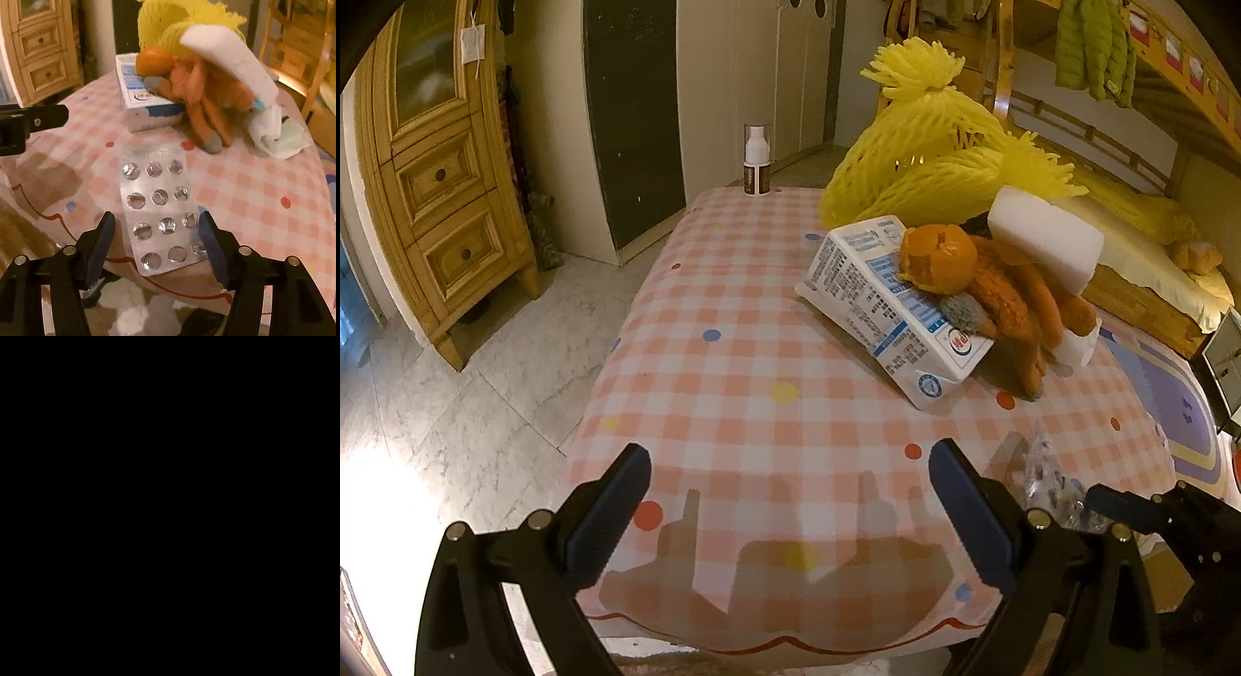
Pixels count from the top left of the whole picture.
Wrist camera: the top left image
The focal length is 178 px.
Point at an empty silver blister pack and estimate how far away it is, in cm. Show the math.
Position in the image: (160, 206)
Edge pixels: (124, 214), (194, 201)
Apparent span = sqrt((194 - 124)^2 + (214 - 201)^2) = 71 px
Actual span: about 5.5 cm
Depth = focal length * actual span / apparent span = 178 * 5.5 / 71 = 13.8 cm
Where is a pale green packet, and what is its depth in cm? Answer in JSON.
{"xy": [286, 137], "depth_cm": 17.8}
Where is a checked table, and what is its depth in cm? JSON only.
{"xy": [254, 189], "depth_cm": 14.6}
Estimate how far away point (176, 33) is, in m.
0.164
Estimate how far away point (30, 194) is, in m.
0.142
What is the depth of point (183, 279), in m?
0.100
